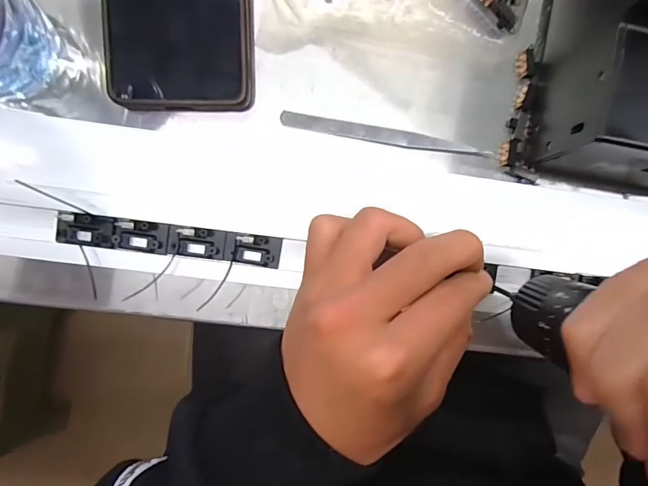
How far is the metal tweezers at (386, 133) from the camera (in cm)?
24.9
